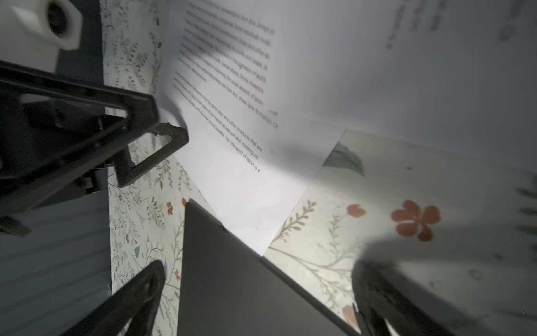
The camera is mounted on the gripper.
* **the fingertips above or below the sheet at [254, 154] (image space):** below
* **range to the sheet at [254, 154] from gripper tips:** 3 inches
